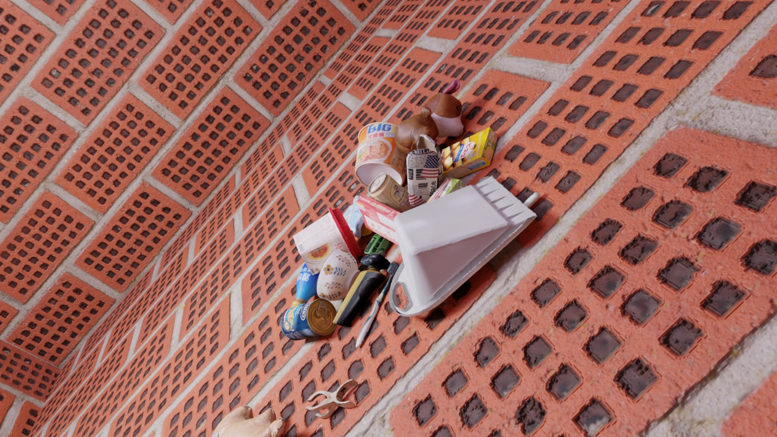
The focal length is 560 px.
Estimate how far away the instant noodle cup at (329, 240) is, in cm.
126.2
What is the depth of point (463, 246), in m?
0.904
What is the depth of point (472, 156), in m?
1.153
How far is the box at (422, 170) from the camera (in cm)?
112.0
